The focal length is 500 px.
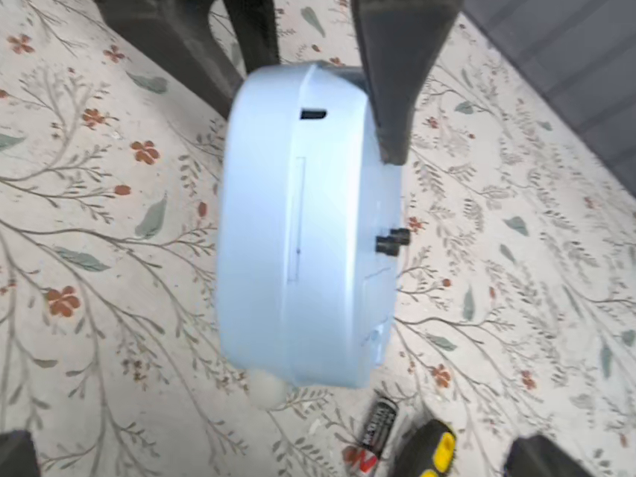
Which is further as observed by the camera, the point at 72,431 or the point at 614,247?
the point at 614,247

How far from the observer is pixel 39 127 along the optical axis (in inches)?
10.48

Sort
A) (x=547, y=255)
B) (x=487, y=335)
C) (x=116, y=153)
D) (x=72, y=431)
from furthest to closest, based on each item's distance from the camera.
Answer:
(x=547, y=255) > (x=487, y=335) > (x=116, y=153) > (x=72, y=431)

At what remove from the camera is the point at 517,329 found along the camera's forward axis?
0.43m

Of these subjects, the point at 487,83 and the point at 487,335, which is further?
the point at 487,83

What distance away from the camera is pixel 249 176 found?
12.5 centimetres

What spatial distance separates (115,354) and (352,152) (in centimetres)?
18.7

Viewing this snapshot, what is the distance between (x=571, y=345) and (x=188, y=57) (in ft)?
1.46

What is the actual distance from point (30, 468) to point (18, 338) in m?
0.16

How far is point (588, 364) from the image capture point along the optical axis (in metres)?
0.47

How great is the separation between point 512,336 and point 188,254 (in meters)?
0.27

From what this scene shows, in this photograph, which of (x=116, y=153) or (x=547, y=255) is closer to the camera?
(x=116, y=153)

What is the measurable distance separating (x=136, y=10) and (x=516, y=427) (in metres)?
0.38

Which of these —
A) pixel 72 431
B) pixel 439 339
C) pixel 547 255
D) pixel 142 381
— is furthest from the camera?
pixel 547 255

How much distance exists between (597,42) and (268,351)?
0.58 meters

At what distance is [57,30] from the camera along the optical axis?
291 mm

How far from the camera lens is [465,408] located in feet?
1.22

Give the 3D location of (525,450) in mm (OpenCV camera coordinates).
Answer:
(36, 35, 98)

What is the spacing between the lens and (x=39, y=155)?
0.859 feet

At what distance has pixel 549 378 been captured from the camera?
43.4 cm

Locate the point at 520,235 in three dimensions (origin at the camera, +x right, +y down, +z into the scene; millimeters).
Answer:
(184, -6, 485)

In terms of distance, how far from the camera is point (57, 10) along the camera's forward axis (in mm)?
295

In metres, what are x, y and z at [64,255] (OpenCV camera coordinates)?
(-0.133, 0.007, 0.254)
